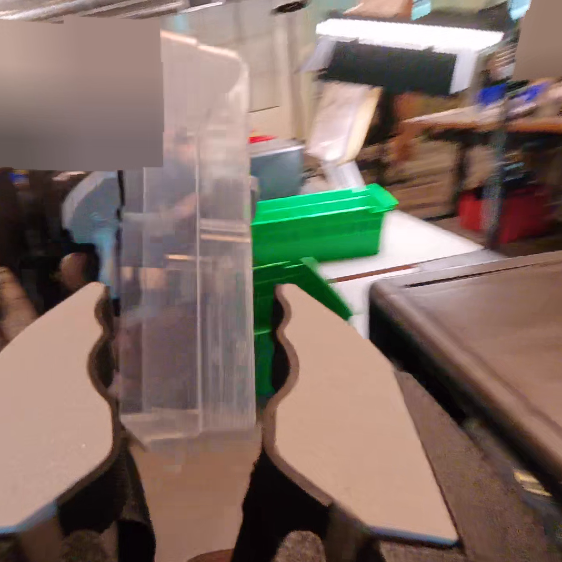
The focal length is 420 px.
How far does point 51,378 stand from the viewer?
3.11 inches

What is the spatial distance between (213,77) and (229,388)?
10.6 cm

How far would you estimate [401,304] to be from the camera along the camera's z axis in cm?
30.3

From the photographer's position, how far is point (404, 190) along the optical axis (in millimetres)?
4479

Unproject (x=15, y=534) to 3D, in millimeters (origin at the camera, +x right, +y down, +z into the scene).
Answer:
(-38, 37, 51)

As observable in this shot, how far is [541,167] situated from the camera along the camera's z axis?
8.851 ft

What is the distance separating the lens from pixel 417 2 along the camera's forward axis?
540.0 centimetres

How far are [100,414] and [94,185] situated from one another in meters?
0.11

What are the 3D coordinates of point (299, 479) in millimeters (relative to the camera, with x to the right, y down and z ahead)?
(2, 33, 69)

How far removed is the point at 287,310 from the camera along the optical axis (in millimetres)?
117

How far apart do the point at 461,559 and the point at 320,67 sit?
35.80 inches

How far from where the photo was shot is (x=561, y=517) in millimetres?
177

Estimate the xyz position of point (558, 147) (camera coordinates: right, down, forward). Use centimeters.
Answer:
(123.8, -59.5, 236.0)

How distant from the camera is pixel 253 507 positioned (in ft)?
1.20

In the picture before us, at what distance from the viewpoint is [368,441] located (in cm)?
7.9
